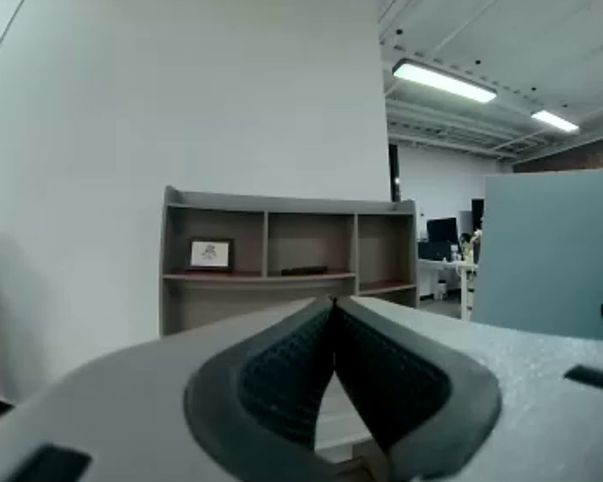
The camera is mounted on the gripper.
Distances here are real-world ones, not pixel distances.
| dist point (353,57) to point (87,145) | 1.190 m |
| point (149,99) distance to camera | 0.812 m |
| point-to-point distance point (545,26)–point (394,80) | 1.530 m |
